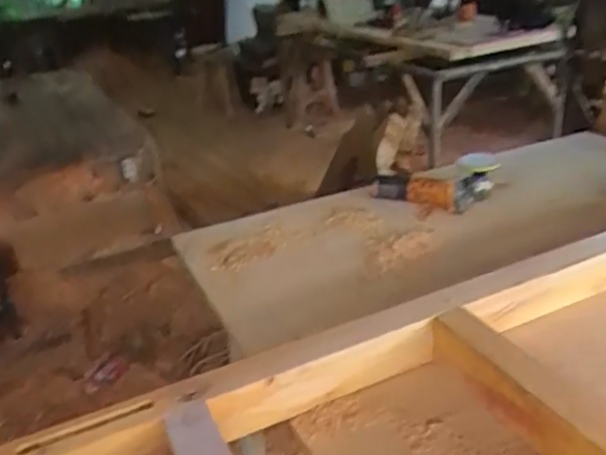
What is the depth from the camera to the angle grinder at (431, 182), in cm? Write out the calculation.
Edges: (376, 196), (500, 166)
Physical size across the line of sight ≈ 27.9 cm
Apparent size = √((500 − 376)² + (196 − 166)²) = 128 px
Focal length ≈ 590 px
Distance from the camera = focal length × physical size ÷ apparent size = 590 × 27.9 ÷ 128 = 128.6 cm
